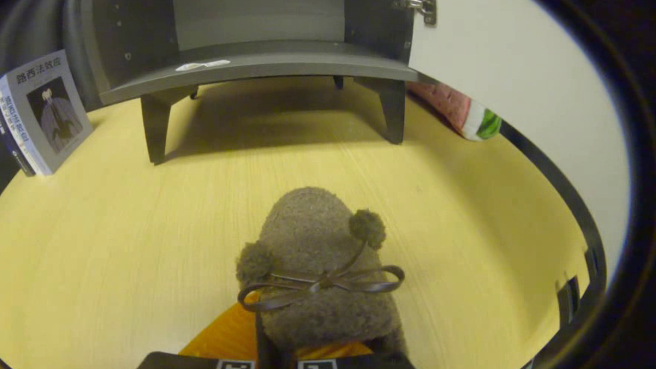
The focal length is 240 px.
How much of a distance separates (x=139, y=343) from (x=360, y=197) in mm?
250

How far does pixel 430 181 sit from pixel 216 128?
0.30 meters

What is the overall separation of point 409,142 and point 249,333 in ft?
1.11

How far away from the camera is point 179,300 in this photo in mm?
137

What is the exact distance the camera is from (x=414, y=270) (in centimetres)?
19.0

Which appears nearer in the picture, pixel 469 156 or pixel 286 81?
pixel 469 156

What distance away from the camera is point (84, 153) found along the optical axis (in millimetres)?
256

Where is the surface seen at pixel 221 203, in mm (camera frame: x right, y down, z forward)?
(-101, 21, 217)

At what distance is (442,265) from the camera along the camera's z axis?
196 mm

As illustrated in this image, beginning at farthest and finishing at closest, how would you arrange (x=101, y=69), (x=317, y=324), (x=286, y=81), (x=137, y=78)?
1. (x=286, y=81)
2. (x=137, y=78)
3. (x=101, y=69)
4. (x=317, y=324)

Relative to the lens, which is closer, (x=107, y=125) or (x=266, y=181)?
(x=266, y=181)

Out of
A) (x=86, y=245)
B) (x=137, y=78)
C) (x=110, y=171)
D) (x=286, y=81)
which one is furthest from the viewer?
(x=286, y=81)

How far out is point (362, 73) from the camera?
0.23 metres

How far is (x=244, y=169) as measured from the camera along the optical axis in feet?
0.85

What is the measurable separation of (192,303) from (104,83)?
0.24 meters

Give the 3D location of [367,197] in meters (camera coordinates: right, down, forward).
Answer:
(0.041, 0.014, 0.249)

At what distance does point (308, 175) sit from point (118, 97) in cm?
22.1

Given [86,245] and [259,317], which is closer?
[259,317]

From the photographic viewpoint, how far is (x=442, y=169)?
311 millimetres

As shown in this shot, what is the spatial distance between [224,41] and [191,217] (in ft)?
1.40

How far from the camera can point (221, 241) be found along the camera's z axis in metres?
0.18

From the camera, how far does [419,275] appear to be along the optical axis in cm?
18.6

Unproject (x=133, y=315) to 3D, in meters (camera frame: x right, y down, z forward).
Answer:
(-0.143, 0.115, 0.115)
